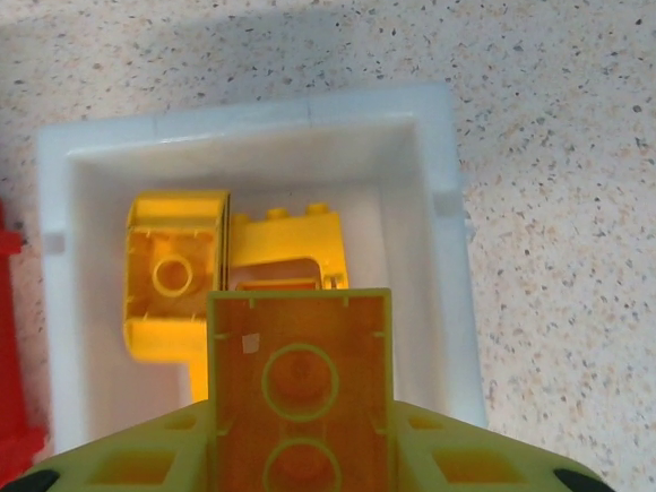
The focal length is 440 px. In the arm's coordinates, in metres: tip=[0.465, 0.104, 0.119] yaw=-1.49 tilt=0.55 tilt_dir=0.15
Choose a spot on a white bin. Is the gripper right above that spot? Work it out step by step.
White bin: pixel (441, 208)
Spot straight below the gripper: (302, 423)
Offset right in the image ≈ 0.038 m
Offset up in the image ≈ 0.051 m
Image right, in the arm's axes = (cos(yaw), sin(yaw)) = (cos(-1.49), sin(-1.49)) = (0.081, -0.997)
Image up, in the arm's axes = (-sin(yaw), cos(yaw)) = (0.997, 0.081)
Move = offset right · image right + offset up · image up = 0.038 · (0.081, -0.997) + 0.051 · (0.997, 0.081) = (0.054, -0.034) m
Goal = tip + move = (0.465, 0.104) + (0.054, -0.034) = (0.519, 0.070) m
Length of the move = √(0.054² + (-0.034)²) = 0.064 m
Lined up (within 0.02 m)? 0.064 ≥ 0.02, so no
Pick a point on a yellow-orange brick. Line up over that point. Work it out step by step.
Yellow-orange brick: pixel (300, 379)
Spot straight below the gripper: (302, 423)
Offset right in the image ≈ 0.001 m
Offset up in the image ≈ 0.012 m
Image right, in the arm's axes = (cos(yaw), sin(yaw)) = (cos(-1.49), sin(-1.49)) = (0.081, -0.997)
Image up, in the arm's axes = (-sin(yaw), cos(yaw)) = (0.997, 0.081)
Move = offset right · image right + offset up · image up = 0.001 · (0.081, -0.997) + 0.012 · (0.997, 0.081) = (0.012, 0.000) m
Goal = tip + move = (0.465, 0.104) + (0.012, 0.000) = (0.477, 0.104) m
Length of the move = √(0.012² + 0.000²) = 0.012 m
Lined up already (within 0.02 m)? 0.012 < 0.02, so yes
